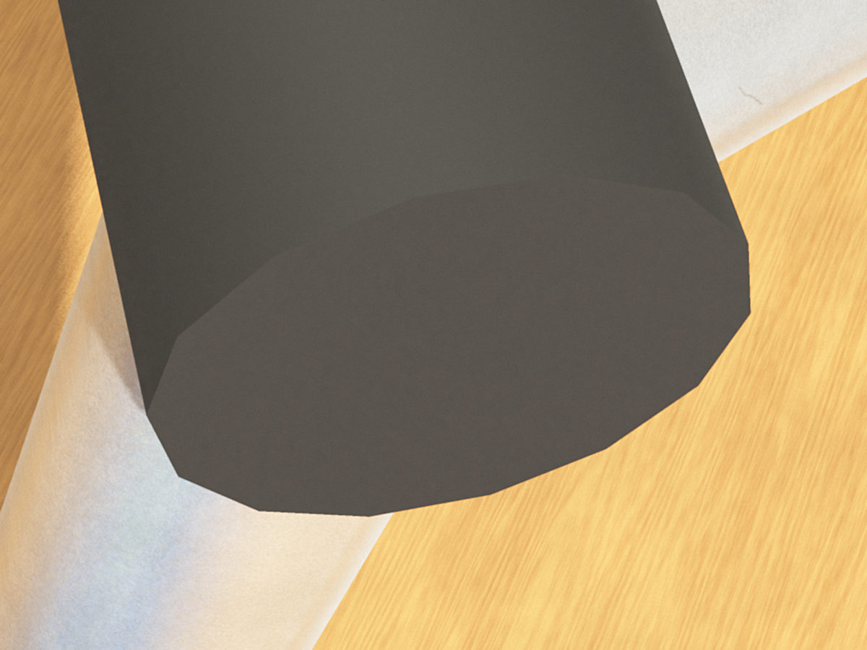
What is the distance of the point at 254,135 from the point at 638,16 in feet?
0.195

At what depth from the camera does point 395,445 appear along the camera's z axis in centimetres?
34.4

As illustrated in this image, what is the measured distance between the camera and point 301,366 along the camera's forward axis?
1.044 ft

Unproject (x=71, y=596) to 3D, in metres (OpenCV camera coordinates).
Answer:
(-0.064, 0.048, 0.421)

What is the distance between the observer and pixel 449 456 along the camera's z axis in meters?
0.351

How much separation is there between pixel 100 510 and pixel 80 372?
0.026 metres

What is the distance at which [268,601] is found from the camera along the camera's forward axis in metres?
0.411

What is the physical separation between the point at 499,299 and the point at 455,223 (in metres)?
0.021

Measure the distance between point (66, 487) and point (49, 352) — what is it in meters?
0.534

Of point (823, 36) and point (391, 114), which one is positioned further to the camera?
point (823, 36)

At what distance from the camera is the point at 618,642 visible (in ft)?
2.919

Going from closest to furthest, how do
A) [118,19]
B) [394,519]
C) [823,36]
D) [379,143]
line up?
[379,143]
[118,19]
[823,36]
[394,519]

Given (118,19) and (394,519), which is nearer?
(118,19)

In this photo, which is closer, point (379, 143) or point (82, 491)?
point (379, 143)

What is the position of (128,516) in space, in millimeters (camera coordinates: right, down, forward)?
(-50, 32, 395)

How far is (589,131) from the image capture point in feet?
0.991

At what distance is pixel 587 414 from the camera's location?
35.0 centimetres

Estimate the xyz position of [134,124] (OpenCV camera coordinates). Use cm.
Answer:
(-4.0, -2.7, 32.1)

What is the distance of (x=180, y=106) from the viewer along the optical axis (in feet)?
1.031

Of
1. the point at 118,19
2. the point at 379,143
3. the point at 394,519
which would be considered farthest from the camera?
the point at 394,519

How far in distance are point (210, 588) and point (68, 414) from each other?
0.038 meters

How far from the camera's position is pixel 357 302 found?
1.011ft

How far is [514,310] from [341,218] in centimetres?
3.6
